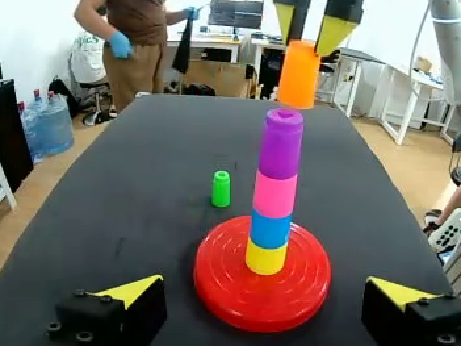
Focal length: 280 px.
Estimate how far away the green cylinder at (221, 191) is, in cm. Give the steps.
True size ≈ 5.8 cm
Edges: (221, 170), (221, 207)
Apparent size = 207 - 170 = 37 px
Depth = focal length · true size / apparent size = 280 · 5.8 / 37 = 43.9 cm
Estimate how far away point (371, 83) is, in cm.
281.9
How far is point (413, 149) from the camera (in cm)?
242.5
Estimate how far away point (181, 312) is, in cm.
27.9
